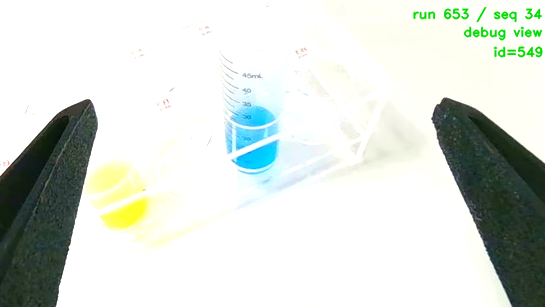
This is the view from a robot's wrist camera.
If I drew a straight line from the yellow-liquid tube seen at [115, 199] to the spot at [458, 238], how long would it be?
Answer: 0.186 m
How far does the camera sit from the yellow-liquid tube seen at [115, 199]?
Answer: 0.197 m
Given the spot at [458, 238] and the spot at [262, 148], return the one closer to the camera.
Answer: The spot at [262, 148]
